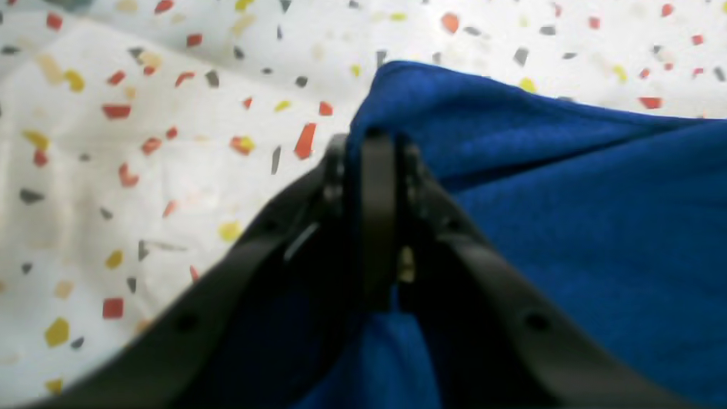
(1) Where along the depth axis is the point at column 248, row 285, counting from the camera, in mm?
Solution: about 72 mm
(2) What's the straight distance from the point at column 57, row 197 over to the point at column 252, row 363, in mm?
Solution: about 193 mm
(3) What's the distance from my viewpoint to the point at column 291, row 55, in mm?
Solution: about 232 mm
